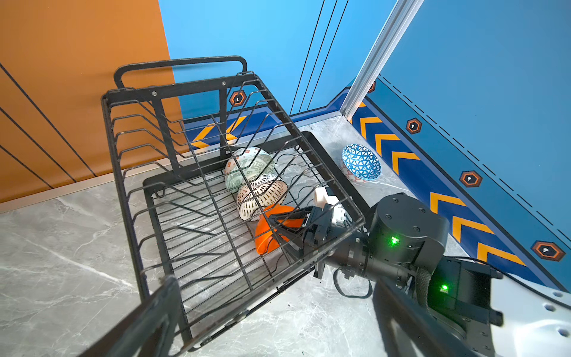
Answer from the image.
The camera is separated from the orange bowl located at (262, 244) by 0.39 m.
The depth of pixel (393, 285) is 0.09 m.
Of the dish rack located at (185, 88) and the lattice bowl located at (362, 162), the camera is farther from the lattice bowl.
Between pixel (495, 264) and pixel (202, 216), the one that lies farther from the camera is pixel (495, 264).
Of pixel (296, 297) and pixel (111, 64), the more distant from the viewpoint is pixel (296, 297).
